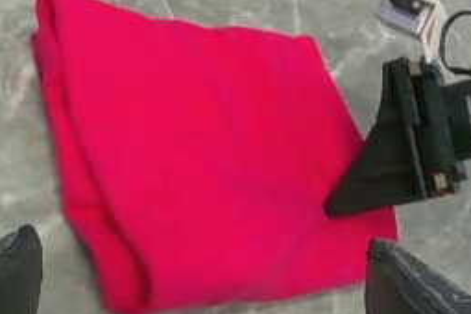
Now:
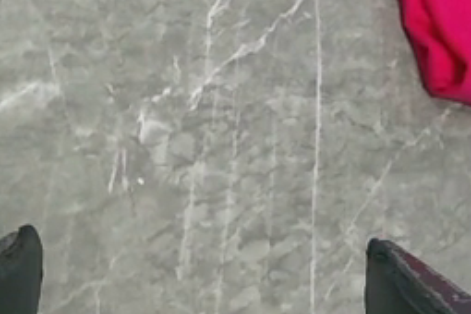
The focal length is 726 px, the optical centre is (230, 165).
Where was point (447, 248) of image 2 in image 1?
out of view
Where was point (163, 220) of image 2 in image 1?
out of view
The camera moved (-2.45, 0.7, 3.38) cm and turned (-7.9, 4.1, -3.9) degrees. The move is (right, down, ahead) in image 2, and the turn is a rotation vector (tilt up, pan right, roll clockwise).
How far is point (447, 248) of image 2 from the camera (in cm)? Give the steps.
Same point in image 1: out of view, so can't triangulate
Estimated depth ≈ 59.7 cm
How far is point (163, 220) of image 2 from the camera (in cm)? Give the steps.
Same point in image 1: out of view, so can't triangulate
Estimated depth ≈ 41.7 cm
